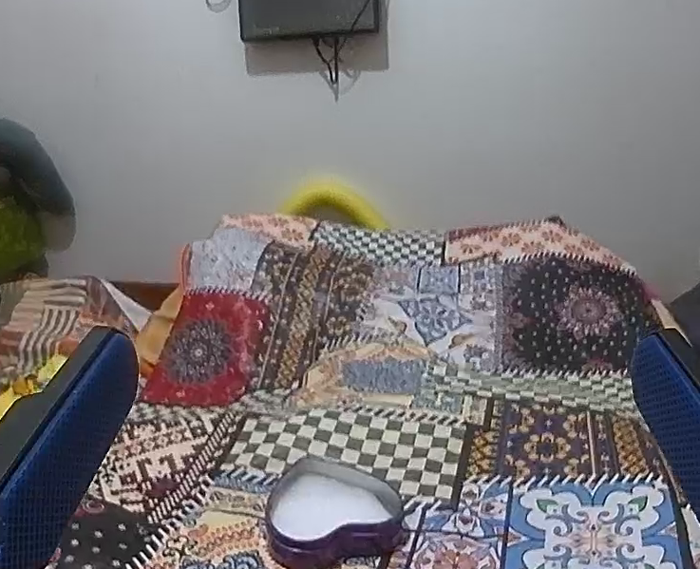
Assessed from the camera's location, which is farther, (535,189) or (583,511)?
(535,189)

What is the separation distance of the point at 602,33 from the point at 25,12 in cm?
187.0

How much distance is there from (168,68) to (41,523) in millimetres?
1782

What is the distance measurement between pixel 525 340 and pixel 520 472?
1.222 feet

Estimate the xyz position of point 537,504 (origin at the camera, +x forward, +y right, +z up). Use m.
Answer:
(0.436, 0.146, -0.183)

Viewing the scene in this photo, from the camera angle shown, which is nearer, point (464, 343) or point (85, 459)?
point (85, 459)

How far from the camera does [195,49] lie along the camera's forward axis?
161.2cm

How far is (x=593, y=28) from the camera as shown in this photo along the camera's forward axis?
142.2cm

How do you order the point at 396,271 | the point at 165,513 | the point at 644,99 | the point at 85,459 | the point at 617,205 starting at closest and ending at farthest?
the point at 85,459 → the point at 165,513 → the point at 396,271 → the point at 644,99 → the point at 617,205

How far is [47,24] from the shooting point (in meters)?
1.638

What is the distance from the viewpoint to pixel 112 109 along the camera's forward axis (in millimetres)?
1720

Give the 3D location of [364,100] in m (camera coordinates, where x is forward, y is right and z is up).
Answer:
(1.602, 0.039, 0.518)

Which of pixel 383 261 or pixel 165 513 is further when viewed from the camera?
pixel 383 261

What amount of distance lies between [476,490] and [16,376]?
0.920m

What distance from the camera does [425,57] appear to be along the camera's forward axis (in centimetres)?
152.8

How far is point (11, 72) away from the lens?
5.642 ft

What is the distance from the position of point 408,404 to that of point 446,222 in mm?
1203

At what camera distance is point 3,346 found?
3.622 feet

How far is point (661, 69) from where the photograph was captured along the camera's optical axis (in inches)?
56.46

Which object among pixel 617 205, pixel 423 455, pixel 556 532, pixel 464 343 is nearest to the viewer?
pixel 556 532

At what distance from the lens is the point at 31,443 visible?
84 millimetres

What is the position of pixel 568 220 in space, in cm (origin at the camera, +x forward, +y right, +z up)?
(165.6, 64.8, 17.4)

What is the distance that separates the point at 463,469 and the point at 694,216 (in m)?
1.509
